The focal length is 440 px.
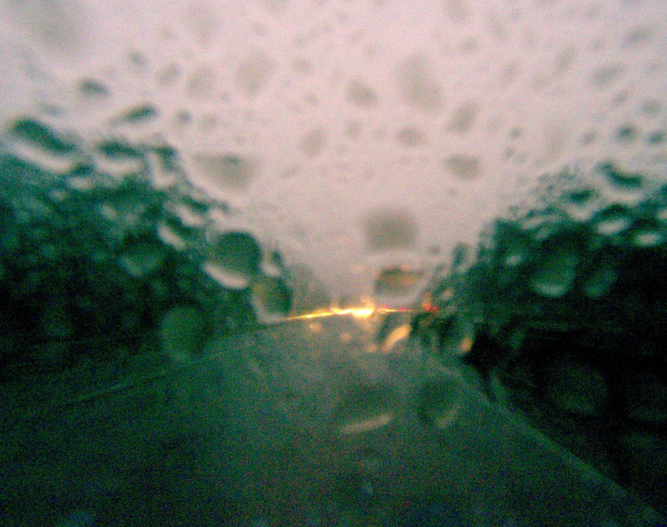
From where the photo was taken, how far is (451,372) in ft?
33.7

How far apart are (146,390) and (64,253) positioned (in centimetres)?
4790

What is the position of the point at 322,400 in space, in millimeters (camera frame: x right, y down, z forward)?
(-188, 2507, 7834)

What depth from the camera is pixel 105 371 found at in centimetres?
1392

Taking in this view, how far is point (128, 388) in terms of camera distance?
10295 mm

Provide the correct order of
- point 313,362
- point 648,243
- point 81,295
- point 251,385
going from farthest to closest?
point 81,295 > point 648,243 > point 313,362 > point 251,385

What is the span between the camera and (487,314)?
13889 millimetres

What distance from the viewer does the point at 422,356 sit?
45.7 ft

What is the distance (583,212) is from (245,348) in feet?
211

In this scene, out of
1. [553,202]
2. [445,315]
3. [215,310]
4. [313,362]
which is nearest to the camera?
[313,362]

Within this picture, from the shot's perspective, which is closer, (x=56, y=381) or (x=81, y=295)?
(x=56, y=381)

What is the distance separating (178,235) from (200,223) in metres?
3.16

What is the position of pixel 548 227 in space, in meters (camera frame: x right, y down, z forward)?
(33.63, -5.43, 67.85)

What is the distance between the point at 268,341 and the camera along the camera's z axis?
24564mm

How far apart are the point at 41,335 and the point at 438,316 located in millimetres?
25216

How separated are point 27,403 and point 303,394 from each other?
5643 mm

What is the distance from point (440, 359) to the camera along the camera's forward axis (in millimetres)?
13134

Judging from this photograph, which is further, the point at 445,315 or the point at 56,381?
the point at 445,315

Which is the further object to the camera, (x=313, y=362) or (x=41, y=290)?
(x=41, y=290)

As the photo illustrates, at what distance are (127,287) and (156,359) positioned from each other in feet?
101

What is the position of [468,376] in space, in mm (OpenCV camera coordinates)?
(3138, 2630, 9780)

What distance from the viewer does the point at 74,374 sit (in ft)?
42.8

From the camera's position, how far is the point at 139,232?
176 ft
